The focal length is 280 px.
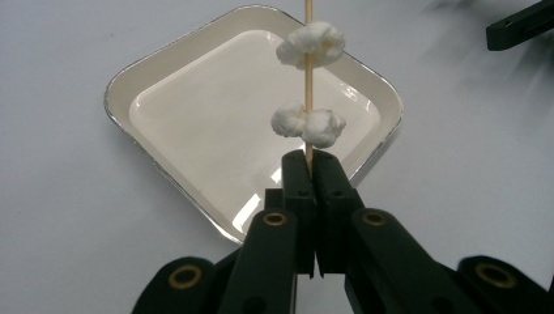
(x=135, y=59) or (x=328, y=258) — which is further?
(x=135, y=59)

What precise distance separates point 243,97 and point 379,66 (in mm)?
118

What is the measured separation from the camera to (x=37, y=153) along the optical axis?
0.539 ft

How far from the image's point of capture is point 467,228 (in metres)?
0.17

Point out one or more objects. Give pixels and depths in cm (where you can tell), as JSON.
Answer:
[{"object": "square white tray", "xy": [163, 131], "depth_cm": 17.8}, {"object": "thin wooden skewer", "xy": [309, 72]}]

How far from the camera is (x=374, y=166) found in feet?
0.61

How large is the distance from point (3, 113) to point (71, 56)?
0.187ft

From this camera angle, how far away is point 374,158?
0.19 m

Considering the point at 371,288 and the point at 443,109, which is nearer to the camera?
the point at 371,288

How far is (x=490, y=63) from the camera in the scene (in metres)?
0.25

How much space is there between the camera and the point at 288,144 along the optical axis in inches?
7.23

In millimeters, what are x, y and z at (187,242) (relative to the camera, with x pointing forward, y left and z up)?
(149, 47, -45)

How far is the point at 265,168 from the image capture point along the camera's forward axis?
174 millimetres

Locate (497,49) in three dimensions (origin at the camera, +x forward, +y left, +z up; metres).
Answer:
(0.211, -0.165, 0.081)

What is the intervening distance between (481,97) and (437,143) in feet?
0.23

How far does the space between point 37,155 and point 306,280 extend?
0.17 metres

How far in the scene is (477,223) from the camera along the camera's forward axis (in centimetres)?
17.3

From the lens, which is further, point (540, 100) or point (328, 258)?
point (540, 100)
